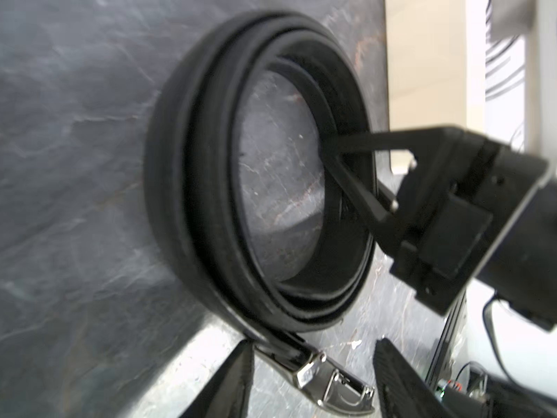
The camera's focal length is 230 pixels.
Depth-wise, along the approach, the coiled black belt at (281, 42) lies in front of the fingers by 50 mm.
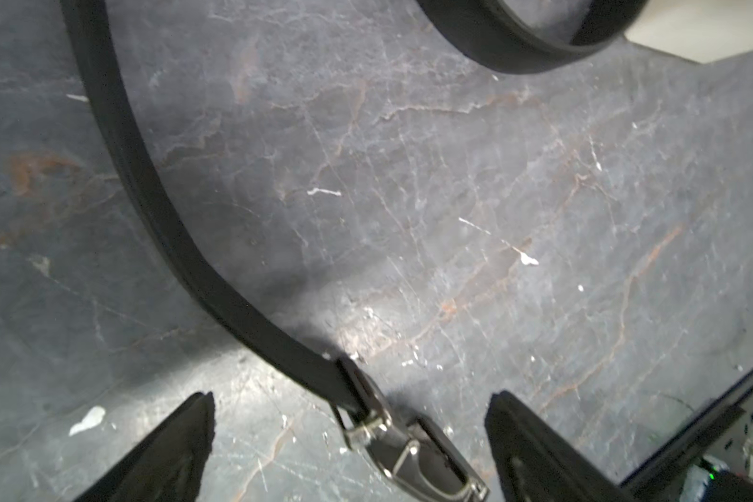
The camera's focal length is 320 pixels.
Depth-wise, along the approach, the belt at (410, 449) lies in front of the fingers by 8 mm.
